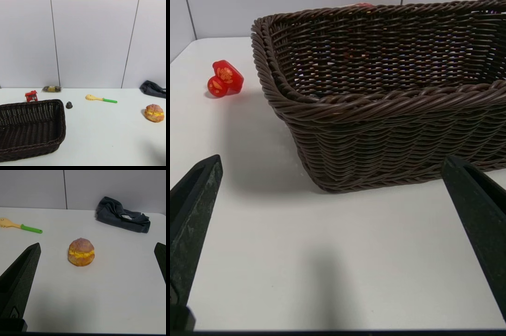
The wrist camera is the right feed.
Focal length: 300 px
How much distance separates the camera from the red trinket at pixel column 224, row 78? About 460mm.
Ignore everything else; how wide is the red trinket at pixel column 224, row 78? About 47mm.
